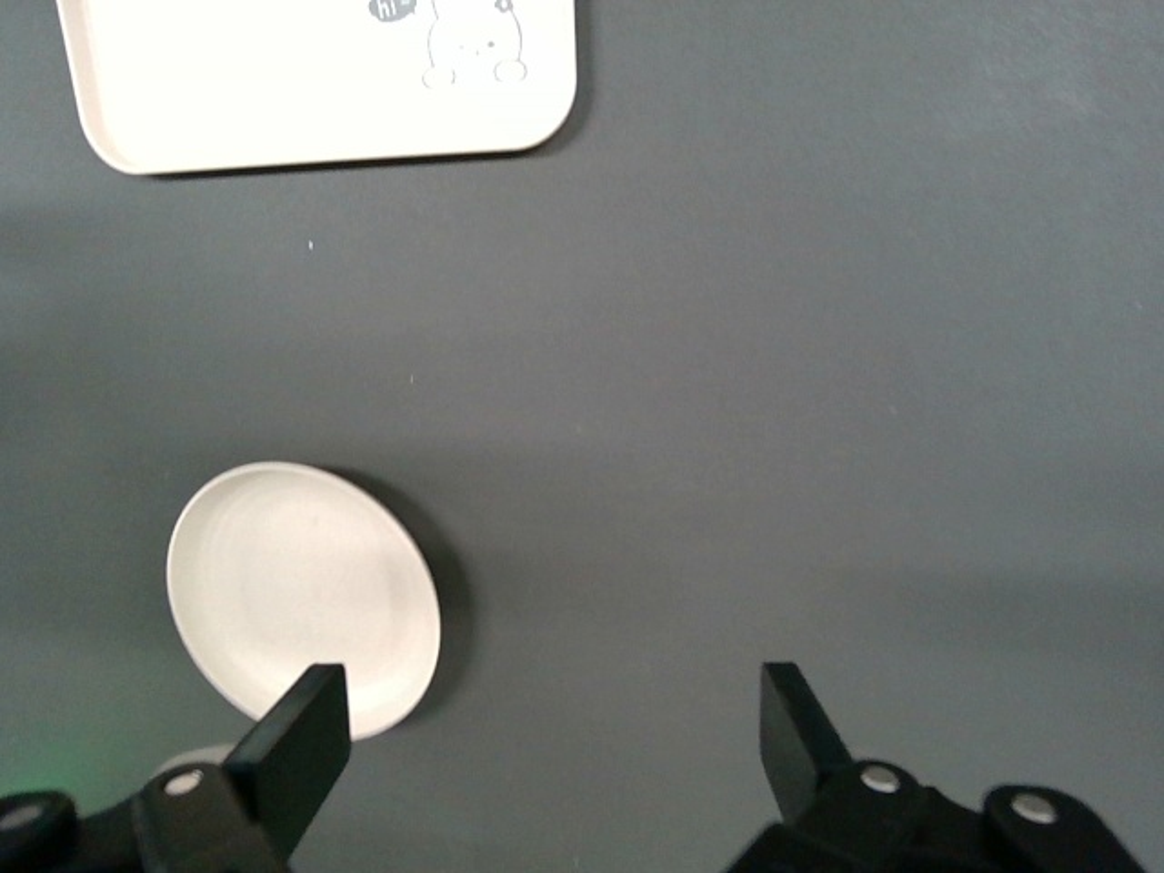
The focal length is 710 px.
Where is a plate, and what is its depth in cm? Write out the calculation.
Pixel: (293, 573)
Edges: (168, 569), (440, 623)
Apparent size = √((440 − 168)² + (623 − 569)²) = 277 px
Actual size ≈ 19.1 cm
Depth = focal length × actual size ÷ apparent size = 710 × 19.1 ÷ 277 = 49.0 cm
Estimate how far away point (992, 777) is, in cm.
42.6
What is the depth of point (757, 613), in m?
0.429
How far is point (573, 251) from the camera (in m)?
0.396
